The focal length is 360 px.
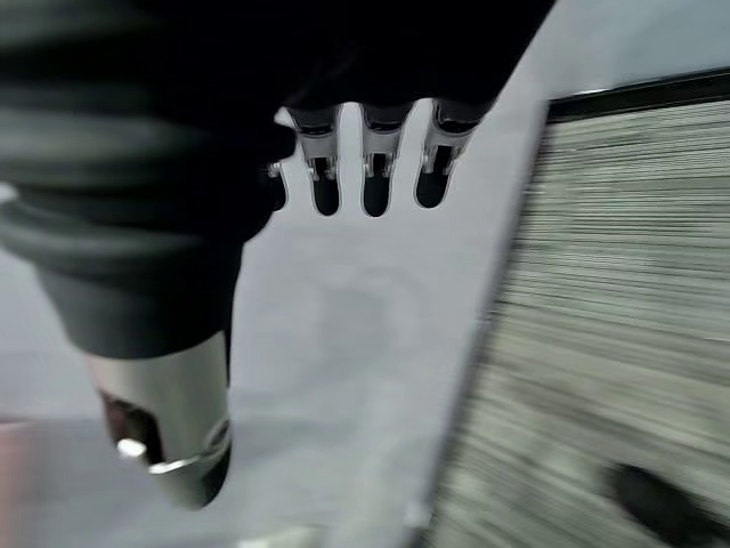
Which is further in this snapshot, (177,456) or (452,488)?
(452,488)

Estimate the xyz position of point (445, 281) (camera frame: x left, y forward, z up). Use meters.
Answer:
(-0.147, 0.532, 0.015)

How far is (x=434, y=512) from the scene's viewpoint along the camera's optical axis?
61.4 centimetres

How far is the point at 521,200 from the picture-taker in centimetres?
65.9

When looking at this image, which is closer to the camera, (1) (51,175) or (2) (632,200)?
(1) (51,175)

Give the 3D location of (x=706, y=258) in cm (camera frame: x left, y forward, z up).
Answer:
(-53.9, 53.3, 4.9)

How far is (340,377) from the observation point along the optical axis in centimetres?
41.9

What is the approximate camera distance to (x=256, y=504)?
1.204ft

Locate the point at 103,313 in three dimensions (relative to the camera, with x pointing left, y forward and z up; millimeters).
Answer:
(41, 62, -4)

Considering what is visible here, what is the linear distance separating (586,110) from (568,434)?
583mm

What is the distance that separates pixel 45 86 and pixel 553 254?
76.5 centimetres

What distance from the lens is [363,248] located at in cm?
41.3

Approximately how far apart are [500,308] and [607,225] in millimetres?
232

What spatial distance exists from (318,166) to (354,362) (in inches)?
12.22

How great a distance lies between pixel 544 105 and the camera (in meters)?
0.661

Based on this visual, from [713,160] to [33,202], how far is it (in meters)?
0.830

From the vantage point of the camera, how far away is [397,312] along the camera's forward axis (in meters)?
0.470

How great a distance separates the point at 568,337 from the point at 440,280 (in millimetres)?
282

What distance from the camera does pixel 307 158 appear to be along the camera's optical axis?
5.88 inches

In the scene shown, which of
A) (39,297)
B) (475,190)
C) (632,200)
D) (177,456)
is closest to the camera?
(177,456)

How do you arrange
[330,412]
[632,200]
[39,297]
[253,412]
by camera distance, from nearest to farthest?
[39,297], [253,412], [330,412], [632,200]

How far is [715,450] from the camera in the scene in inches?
18.26

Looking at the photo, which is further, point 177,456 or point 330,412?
point 330,412
